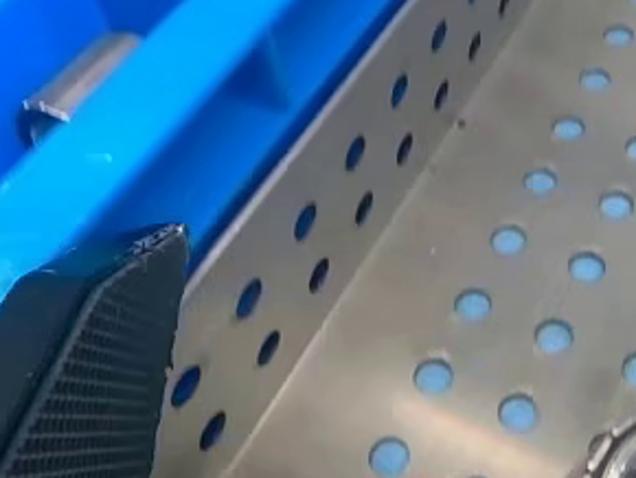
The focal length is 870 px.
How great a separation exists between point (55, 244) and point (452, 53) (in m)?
0.12

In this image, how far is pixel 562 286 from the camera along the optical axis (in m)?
0.18

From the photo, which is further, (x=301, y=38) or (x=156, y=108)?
(x=301, y=38)

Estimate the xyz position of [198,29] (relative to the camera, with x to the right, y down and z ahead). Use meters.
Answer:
(-0.018, -0.031, 0.127)

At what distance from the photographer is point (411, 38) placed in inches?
6.81

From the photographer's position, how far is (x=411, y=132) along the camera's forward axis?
188 millimetres

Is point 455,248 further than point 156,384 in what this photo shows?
Yes

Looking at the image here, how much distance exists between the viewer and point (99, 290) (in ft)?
0.26

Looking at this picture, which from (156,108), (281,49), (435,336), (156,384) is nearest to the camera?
(156,384)

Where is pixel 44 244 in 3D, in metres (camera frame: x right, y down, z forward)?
(-0.032, 0.000, 0.105)

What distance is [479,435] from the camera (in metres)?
0.16

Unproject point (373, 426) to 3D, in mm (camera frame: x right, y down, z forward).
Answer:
(11, 35, 167)

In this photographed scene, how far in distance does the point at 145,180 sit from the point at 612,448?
8.3 centimetres

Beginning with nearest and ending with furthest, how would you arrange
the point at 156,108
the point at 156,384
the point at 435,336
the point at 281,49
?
the point at 156,384, the point at 156,108, the point at 281,49, the point at 435,336

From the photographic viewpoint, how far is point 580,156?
0.632 ft

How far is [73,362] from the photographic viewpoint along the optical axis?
73mm

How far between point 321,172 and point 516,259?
5.0 centimetres

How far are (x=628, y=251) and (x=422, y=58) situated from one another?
0.194 ft

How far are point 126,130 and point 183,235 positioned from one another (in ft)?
0.06

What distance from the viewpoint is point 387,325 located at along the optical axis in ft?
0.59

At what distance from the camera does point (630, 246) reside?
17.8cm

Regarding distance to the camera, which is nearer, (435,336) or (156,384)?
(156,384)
